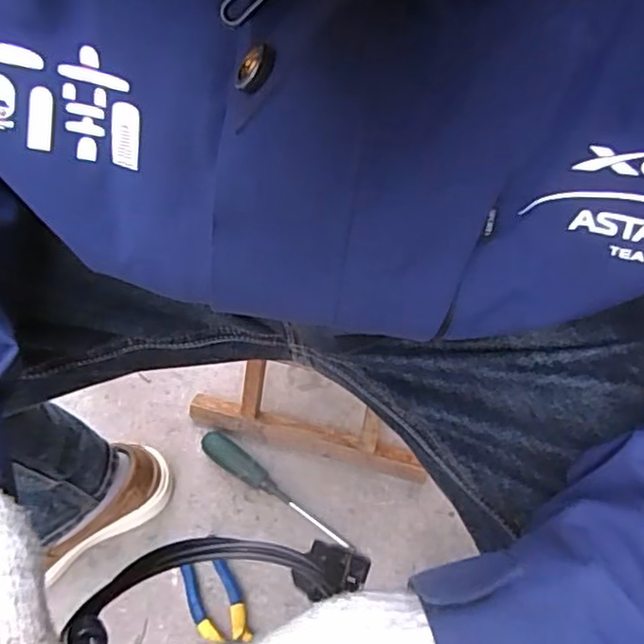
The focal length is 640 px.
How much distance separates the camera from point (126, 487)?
705 millimetres

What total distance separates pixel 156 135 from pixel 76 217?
0.161 feet

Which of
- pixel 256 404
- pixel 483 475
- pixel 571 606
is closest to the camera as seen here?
pixel 571 606

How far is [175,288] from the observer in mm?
265

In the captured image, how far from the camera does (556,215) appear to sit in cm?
24.4

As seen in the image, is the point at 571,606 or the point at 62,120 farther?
the point at 62,120

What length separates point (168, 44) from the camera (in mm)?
219

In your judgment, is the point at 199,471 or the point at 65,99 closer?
the point at 65,99

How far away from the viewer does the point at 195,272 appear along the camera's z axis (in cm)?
25.8

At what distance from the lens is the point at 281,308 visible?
265mm

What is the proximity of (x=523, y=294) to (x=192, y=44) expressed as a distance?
156 millimetres

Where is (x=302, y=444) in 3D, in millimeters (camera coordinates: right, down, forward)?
(-24, 151, 792)

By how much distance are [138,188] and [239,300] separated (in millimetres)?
58

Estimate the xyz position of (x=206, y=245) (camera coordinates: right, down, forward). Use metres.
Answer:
(-0.045, -0.030, 0.250)

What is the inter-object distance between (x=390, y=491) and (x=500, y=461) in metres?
0.441

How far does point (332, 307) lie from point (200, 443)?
604mm

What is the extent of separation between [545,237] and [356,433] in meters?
0.608

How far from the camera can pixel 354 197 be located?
23.1 cm

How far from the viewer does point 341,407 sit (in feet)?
2.750

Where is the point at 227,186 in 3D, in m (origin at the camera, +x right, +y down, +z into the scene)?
(-0.035, -0.050, 0.236)

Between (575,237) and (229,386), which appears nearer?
(575,237)

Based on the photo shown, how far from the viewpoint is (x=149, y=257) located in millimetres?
258

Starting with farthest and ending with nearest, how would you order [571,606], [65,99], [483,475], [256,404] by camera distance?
1. [256,404]
2. [483,475]
3. [65,99]
4. [571,606]
